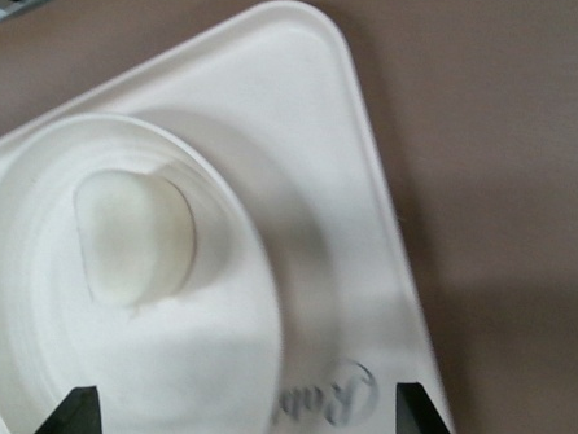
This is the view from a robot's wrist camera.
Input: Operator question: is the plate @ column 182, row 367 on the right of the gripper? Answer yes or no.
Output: No
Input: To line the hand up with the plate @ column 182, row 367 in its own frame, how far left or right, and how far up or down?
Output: Left: 3.9cm; down: 2.9cm
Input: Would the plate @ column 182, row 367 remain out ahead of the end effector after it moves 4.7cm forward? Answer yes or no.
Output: Yes
